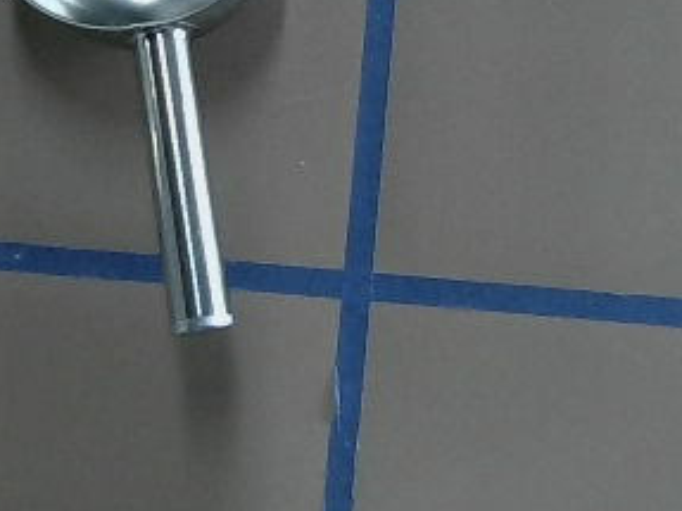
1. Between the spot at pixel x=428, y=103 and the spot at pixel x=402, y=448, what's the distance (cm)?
11.9 cm.
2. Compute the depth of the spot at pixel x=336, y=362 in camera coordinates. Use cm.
38.4 cm.
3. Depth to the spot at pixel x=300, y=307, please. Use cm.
38.4 cm.
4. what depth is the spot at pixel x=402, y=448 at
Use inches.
15.1 in.
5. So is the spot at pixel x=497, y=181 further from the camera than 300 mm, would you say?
Yep.
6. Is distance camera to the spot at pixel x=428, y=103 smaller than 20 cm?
Nope.
